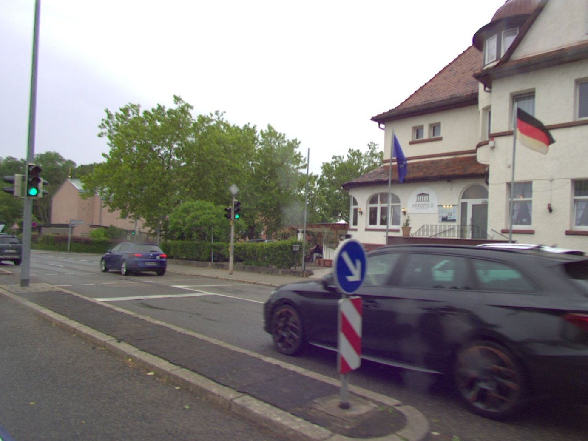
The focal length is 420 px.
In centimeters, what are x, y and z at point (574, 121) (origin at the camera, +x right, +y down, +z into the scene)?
(1004, -346, 1439)

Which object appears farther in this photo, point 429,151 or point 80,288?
point 429,151

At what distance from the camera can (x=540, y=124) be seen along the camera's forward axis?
11416 mm

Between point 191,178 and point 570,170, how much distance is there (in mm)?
28168

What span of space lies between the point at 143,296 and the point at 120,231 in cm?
7327

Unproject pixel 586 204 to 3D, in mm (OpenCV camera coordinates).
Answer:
(10393, -542, 14216)

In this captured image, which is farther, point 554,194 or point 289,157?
point 289,157

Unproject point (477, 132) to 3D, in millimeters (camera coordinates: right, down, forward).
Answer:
(8733, -4081, 19484)

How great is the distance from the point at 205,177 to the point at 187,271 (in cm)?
926

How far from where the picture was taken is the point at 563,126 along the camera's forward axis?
14.4 meters

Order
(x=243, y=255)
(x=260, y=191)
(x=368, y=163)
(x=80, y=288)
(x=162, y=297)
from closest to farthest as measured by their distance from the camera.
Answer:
(x=162, y=297)
(x=80, y=288)
(x=243, y=255)
(x=260, y=191)
(x=368, y=163)

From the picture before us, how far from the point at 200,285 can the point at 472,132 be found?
46.3 feet

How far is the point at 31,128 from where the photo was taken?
11.9 meters

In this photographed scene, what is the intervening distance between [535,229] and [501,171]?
257 centimetres

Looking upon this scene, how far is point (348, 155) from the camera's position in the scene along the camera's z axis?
57546mm

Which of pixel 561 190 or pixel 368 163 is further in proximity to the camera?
pixel 368 163

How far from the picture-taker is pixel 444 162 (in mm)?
20267

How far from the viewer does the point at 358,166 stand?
55627mm

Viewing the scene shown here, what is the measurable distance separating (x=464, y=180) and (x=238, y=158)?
18.3 metres

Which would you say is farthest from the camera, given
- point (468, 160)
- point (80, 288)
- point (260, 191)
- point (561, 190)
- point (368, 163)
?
point (368, 163)

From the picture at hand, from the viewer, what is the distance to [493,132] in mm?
16483

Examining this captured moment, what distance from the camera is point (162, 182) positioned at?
92.1ft

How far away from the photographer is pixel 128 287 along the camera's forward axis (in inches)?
568
